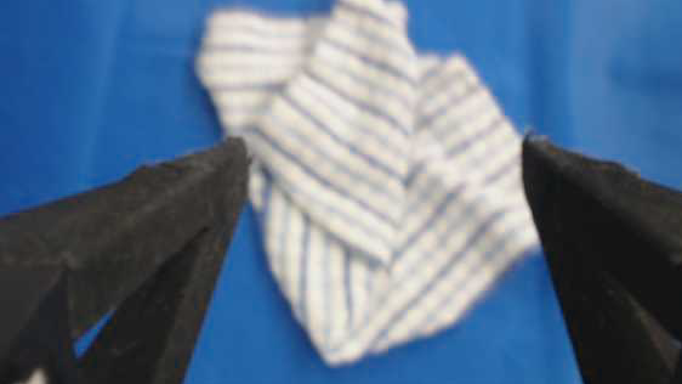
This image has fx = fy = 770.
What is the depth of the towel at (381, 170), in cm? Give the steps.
Physical size: about 22.2 cm
Endpoints: (319, 14), (445, 328)
Size in the image = sqrt((445 - 319)^2 + (328 - 14)^2) = 338 px
Depth = focal length * physical size / size in the image = 770 * 22.2 / 338 = 50.6 cm
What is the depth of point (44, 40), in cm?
52.4
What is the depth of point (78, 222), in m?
0.108
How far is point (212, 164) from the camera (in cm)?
14.2
